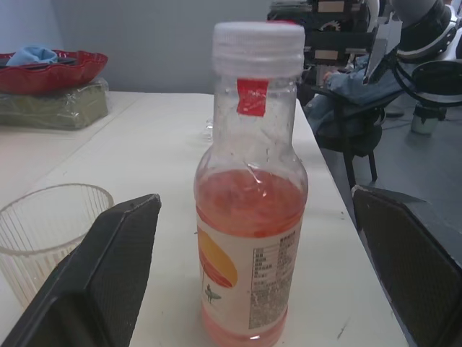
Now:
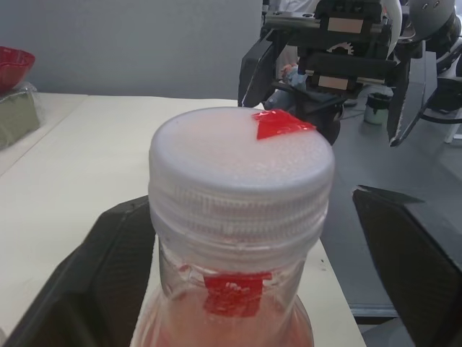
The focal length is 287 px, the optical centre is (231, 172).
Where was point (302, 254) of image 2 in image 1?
[289, 89]
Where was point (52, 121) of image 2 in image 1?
[117, 110]
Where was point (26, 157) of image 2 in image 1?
[98, 134]
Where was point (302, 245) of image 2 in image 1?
[288, 81]
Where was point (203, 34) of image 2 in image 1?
hidden
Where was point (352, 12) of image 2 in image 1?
out of view
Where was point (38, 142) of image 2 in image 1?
[107, 125]
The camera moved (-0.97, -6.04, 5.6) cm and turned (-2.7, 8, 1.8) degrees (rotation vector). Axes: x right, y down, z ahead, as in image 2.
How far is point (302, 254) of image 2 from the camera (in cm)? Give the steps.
Same point in image 1: (289, 89)
Lens distortion: small
Corrected for the turn = (289, 89) rotated by (2.7, -8, -1.8) degrees = (246, 75)
Disparity in y = 75 - 254 = -179 px
Pixels from centre = 75 - 172 = -97 px
Depth = (focal length × move down - pixels from centre × move ahead) / disparity = (287 × (-6.04) - (-97) × 5.6) / (-179) = (-1733.48 - (-543.2)) / (-179) = -1190.28 / (-179) = 6.6 cm
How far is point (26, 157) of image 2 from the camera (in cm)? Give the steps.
Same point in image 1: (98, 134)
Lens distortion: small
Corrected for the turn = (98, 134) rotated by (2.7, -8, -1.8) degrees = (43, 122)
Disparity in y = 122 - 157 = -35 px
Pixels from centre = 122 - 172 = -50 px
Depth = (focal length × move down - pixels from centre × move ahead) / disparity = (287 × (-6.04) - (-50) × 5.6) / (-35) = (-1733.48 - (-280)) / (-35) = -1453.48 / (-35) = 41.5 cm
